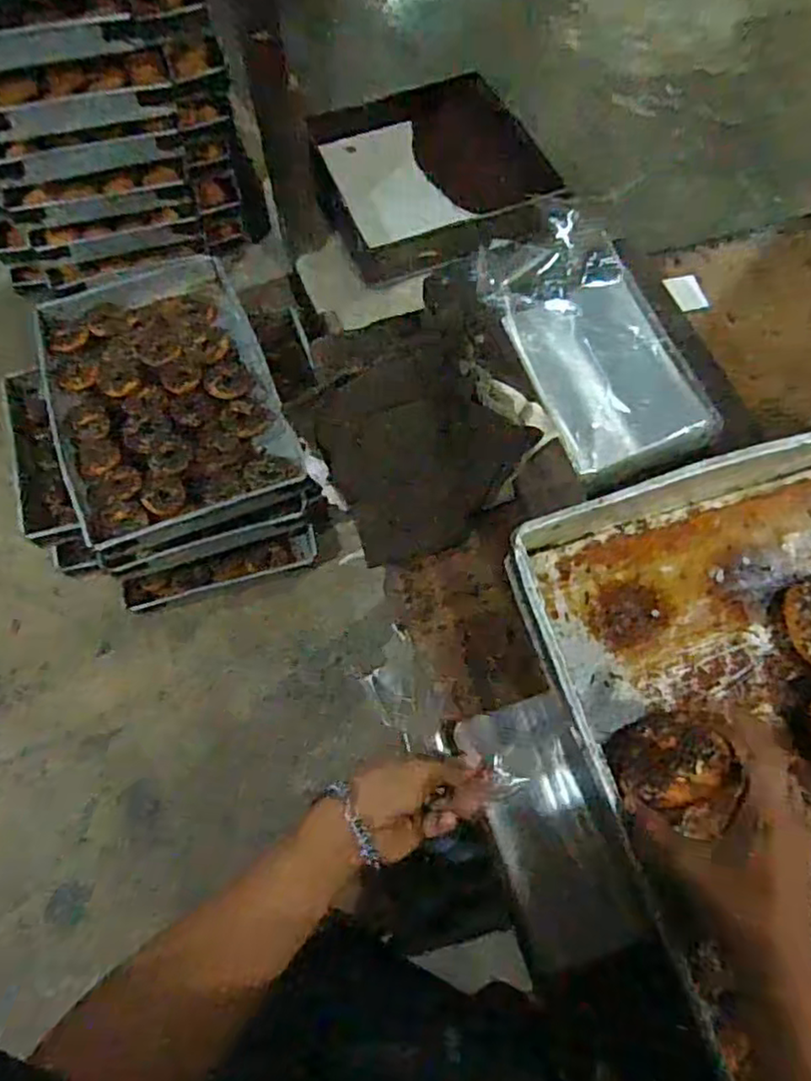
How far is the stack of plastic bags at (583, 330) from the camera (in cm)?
64.3
